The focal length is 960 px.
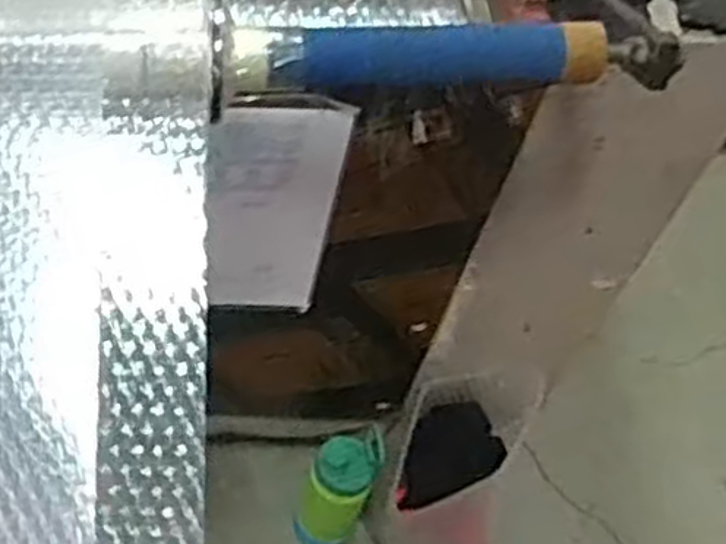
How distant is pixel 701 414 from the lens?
1.51m

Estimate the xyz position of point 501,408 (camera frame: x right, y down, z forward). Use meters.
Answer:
(0.156, 0.161, 1.189)

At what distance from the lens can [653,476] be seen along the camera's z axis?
54.70 inches

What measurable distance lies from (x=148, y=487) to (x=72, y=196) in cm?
16.9

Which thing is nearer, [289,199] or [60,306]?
[60,306]

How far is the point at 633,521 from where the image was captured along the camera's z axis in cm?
136.9

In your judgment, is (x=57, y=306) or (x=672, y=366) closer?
(x=57, y=306)

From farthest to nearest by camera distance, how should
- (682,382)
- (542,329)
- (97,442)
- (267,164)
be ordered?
(682,382) > (542,329) > (267,164) > (97,442)

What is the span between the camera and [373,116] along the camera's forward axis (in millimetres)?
775

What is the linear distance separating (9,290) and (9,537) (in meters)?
0.14

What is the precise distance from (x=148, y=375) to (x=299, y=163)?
1.056ft

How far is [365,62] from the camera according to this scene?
1.950 ft

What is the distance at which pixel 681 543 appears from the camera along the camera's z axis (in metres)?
1.36

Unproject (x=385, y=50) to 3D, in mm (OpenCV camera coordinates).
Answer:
(12, -134, 594)

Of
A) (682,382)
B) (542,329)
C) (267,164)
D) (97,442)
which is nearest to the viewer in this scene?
(97,442)

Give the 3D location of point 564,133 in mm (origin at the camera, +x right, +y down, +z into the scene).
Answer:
(162, -115, 851)

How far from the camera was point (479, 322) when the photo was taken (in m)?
1.09

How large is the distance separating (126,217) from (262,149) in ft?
0.87

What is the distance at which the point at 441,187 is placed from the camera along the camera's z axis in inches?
33.68

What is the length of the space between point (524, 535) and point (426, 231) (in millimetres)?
610

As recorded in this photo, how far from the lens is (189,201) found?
53.6 centimetres

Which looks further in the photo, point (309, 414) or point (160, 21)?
point (309, 414)

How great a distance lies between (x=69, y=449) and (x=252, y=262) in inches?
16.08
